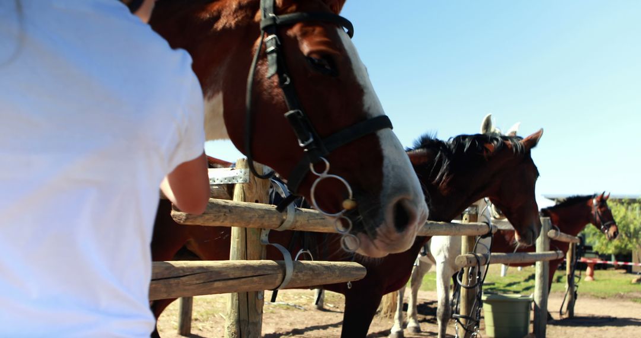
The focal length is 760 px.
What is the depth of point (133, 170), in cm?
185.8
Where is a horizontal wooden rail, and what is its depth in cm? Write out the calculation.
Pixel: (299, 219)
Edges: (171, 214), (494, 232)
Size in pixels = √((494 − 171)² + (232 − 214)²) = 324 px
Real size ≈ 130.0 cm
Distance = focal length × real size ÷ size in pixels = 760 × 130.0 ÷ 324 = 304.9 cm
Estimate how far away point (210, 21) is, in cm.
252.1
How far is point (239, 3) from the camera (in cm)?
255.0
